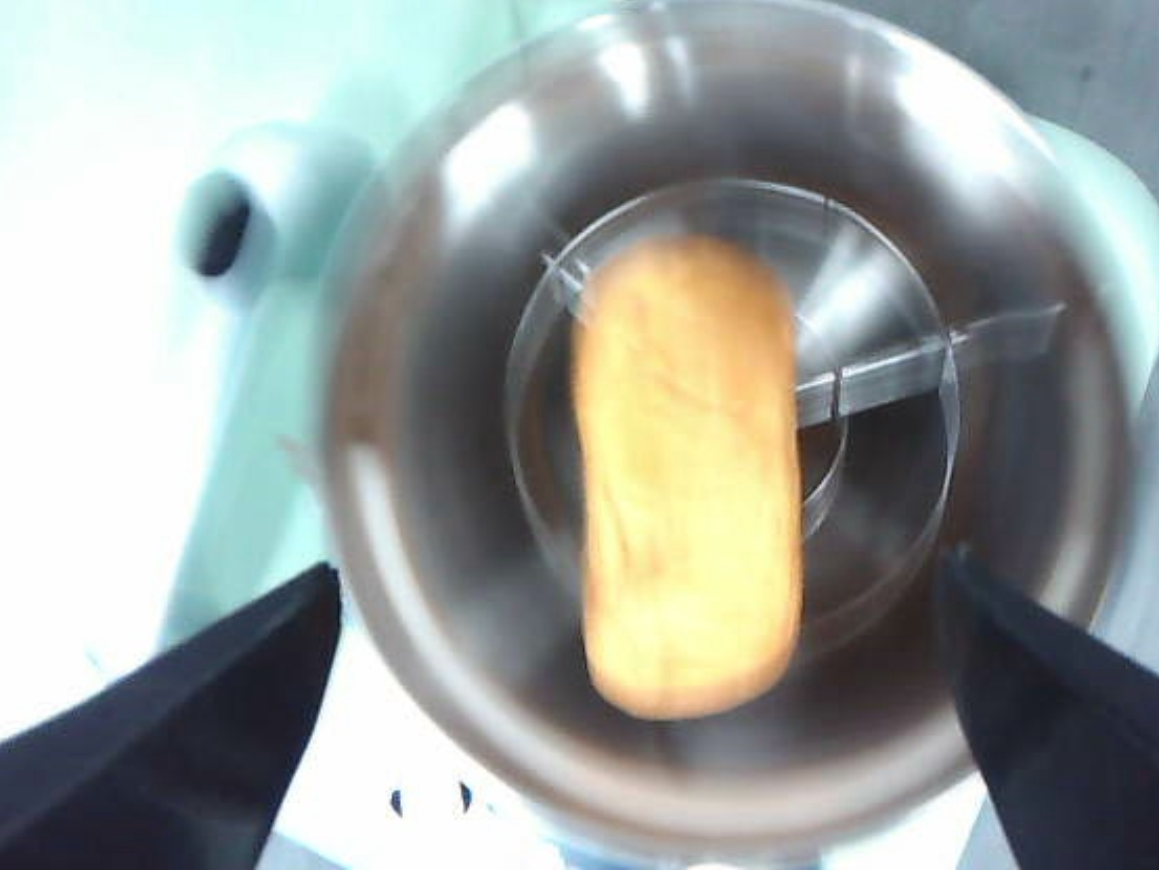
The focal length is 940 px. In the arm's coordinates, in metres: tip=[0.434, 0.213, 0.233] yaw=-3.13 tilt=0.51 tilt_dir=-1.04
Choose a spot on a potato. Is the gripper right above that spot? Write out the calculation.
Potato: pixel (684, 336)
Spot straight below the gripper: (721, 540)
Offset right in the image ≈ -0.008 m
Offset up in the image ≈ 0.039 m
Image right, in the arm's axes = (cos(yaw), sin(yaw)) = (cos(-3.13), sin(-3.13)) = (-1.000, -0.012)
Image up, in the arm's axes = (-sin(yaw), cos(yaw)) = (0.012, -1.000)
Move = offset right * image right + offset up * image up = -0.008 * (-1.000, -0.012) + 0.039 * (0.012, -1.000) = (0.008, -0.039) m
New position = tip + move = (0.434, 0.213) + (0.008, -0.039) = (0.442, 0.174) m
Length of the move = sqrt(0.008^2 + (-0.039)^2) = 0.040 m
Lined up (within 0.02 m)? 0.040 >= 0.02, so no
